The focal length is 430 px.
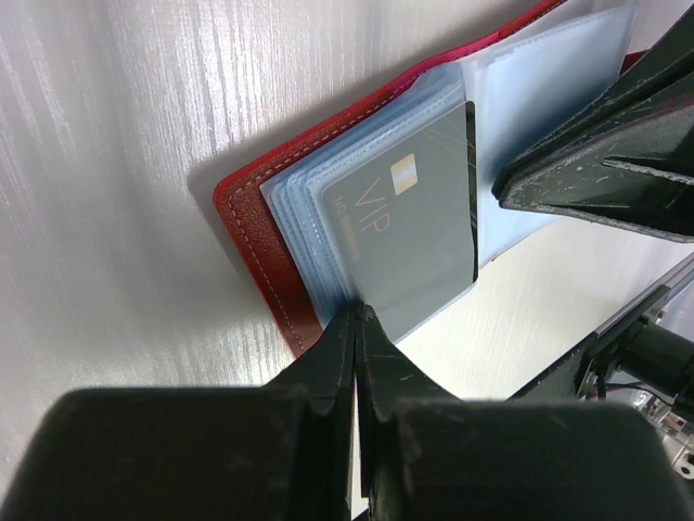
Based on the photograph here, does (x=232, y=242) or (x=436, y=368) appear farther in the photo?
(x=436, y=368)

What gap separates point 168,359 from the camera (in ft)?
0.393

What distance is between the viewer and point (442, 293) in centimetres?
17.1

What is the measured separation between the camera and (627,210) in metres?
0.165

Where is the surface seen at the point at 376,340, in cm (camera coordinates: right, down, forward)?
(0.6, 2.0, 10.8)

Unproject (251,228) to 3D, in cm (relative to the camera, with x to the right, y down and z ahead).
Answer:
(-2.7, -0.9, 11.4)

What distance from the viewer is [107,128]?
86 millimetres

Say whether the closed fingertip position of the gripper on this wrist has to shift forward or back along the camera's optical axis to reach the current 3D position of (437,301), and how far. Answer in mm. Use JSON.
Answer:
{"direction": "forward", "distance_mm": 23}

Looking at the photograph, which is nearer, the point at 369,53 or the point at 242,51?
the point at 242,51

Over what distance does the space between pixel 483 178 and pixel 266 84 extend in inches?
3.52

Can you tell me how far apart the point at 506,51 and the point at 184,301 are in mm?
124

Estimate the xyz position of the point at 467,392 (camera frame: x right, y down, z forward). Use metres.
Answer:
(0.075, 0.085, 0.274)

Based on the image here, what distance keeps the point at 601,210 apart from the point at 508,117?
2.11 inches

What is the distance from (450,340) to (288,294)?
123 millimetres

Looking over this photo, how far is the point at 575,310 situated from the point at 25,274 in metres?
0.360

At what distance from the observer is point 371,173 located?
0.120 metres

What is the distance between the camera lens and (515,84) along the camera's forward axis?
143 millimetres

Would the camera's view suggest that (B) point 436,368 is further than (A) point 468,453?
Yes

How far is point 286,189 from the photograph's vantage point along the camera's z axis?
0.359 feet

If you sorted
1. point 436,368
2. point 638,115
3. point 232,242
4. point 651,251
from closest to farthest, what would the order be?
point 232,242 → point 638,115 → point 436,368 → point 651,251

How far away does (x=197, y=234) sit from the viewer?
0.109m

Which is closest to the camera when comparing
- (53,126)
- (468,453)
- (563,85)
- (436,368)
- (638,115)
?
(468,453)

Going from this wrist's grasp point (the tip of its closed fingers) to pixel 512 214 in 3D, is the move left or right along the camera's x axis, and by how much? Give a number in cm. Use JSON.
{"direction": "right", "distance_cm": 7.1}

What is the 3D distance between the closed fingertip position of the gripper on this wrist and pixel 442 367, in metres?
0.106

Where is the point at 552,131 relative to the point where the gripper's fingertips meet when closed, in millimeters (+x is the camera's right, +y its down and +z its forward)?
(80, -71, 21)

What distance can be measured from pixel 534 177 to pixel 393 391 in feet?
0.352

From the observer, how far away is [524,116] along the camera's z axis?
0.505 ft
